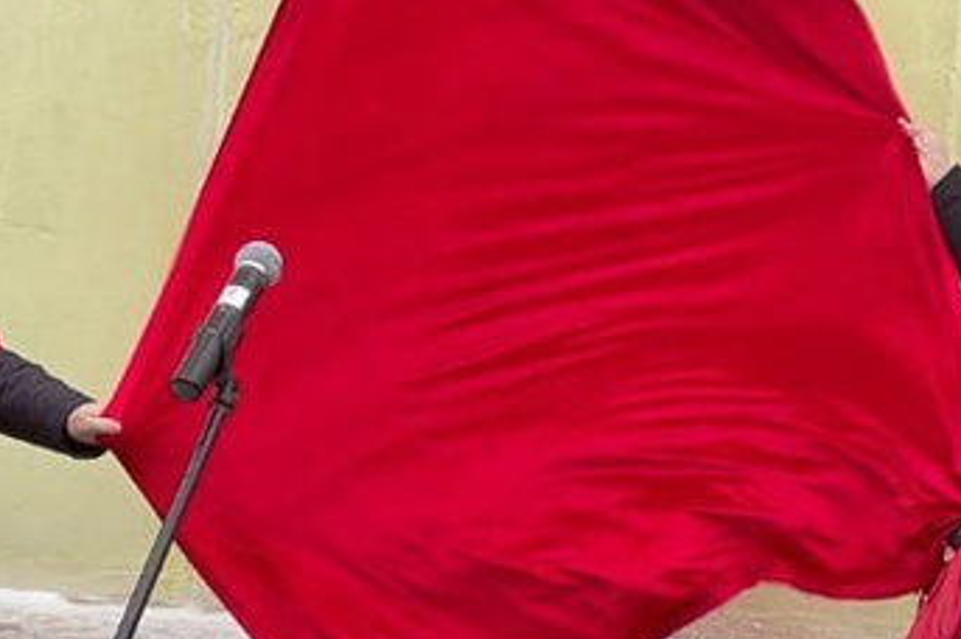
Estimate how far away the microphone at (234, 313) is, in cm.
317.8
